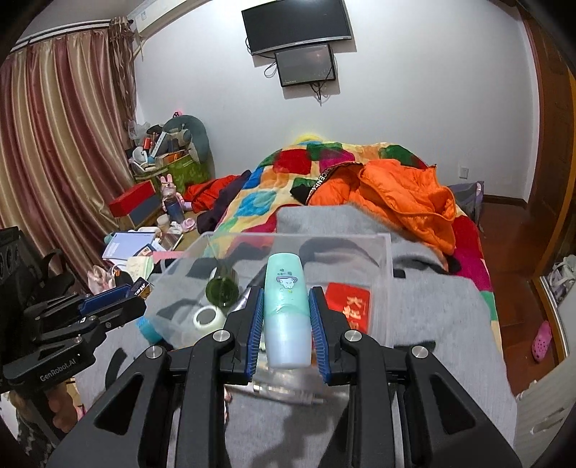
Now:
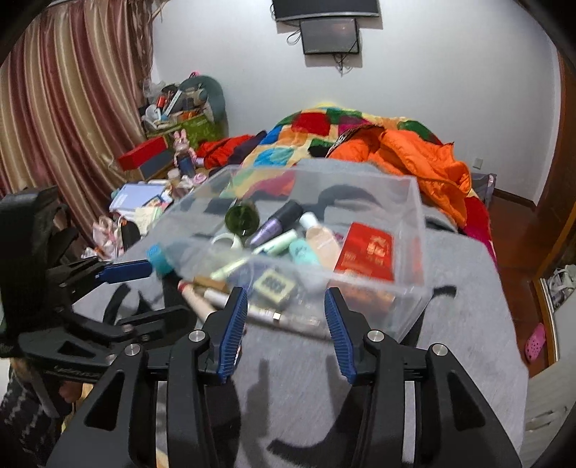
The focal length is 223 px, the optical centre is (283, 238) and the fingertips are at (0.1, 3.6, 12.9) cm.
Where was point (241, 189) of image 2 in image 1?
[224, 243]
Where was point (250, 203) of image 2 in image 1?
[230, 273]
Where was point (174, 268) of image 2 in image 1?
[164, 337]
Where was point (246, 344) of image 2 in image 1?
[232, 410]
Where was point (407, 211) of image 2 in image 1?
[383, 266]
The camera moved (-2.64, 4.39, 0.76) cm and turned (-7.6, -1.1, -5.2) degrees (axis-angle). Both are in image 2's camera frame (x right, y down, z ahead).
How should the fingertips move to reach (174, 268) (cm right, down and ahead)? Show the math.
Same point in image 1: (164, 337)
Lens distortion: too large to triangulate
Estimated depth ≈ 24.0 cm
Right of the camera ≈ -12.9 cm
Down from the camera ≈ 3.5 cm
Offset = (right, down, depth) - fingertips = (-12.9, 3.5, 24.0) - (0.1, 3.6, 12.9) = (-13.0, -0.1, 11.1) cm
Between the fingers? no
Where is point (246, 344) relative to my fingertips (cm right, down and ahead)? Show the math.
Same point in image 1: (232, 410)
Lens distortion: too large to triangulate
Estimated depth ≈ 17.1 cm
Right of the camera ≈ -3.1 cm
Down from the camera ≈ 8.9 cm
Offset = (right, down, depth) - fingertips = (-3.1, 8.9, 17.1) - (0.1, 3.6, 12.9) = (-3.2, 5.3, 4.2) cm
Between the fingers? no
